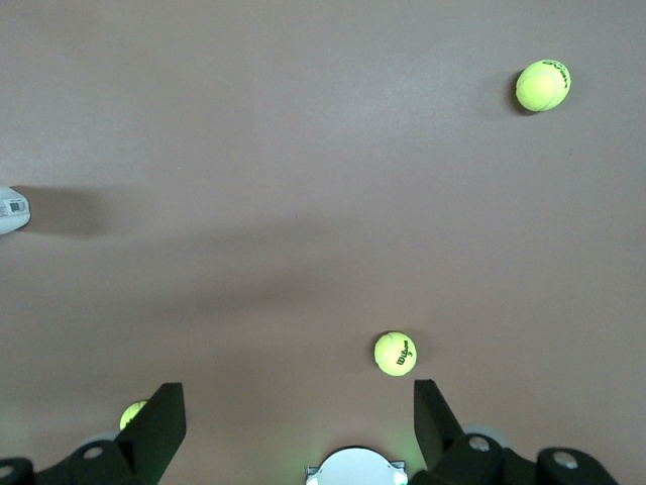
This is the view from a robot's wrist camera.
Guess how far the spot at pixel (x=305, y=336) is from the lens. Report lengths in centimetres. around 67.6 centimetres
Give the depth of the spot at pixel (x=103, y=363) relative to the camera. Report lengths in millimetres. around 702 millimetres
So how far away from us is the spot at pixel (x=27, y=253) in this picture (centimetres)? around 65.8 centimetres
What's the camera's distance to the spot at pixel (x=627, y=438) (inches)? around 27.5 inches
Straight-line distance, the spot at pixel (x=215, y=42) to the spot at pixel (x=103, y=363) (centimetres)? around 58.1 centimetres
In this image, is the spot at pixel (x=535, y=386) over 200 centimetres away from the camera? nope
